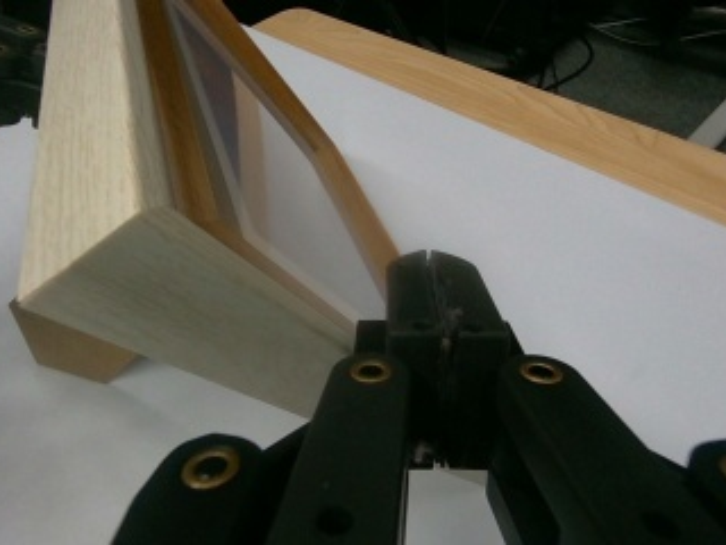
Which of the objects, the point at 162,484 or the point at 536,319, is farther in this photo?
the point at 536,319

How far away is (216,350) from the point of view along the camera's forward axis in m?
0.09

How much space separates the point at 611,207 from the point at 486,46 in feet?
4.82

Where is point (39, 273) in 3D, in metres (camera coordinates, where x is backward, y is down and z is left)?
(-0.066, 0.000, 0.043)

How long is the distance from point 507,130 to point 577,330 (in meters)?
0.21

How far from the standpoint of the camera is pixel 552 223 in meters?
0.30

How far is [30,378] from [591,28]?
1.96 meters

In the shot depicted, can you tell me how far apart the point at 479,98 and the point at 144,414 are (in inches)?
14.18

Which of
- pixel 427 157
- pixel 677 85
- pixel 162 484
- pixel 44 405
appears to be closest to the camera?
pixel 162 484

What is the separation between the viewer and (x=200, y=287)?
2.98 inches

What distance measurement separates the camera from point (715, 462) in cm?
5.4

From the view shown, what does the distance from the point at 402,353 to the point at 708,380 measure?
221 mm

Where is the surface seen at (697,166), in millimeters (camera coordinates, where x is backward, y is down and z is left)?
(-351, -77, -245)

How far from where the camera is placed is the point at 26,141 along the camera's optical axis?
420 mm

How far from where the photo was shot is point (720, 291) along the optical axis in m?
0.26

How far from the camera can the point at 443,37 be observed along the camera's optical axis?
1.58 meters

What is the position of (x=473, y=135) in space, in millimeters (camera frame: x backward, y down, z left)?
(-369, -104, -83)

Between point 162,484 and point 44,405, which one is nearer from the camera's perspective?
point 162,484

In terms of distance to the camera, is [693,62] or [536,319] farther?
[693,62]

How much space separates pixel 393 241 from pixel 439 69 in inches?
9.72

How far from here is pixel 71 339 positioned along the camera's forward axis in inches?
9.90

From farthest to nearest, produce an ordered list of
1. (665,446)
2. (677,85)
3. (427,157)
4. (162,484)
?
(677,85) > (427,157) > (665,446) > (162,484)

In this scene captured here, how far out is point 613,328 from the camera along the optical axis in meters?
0.25
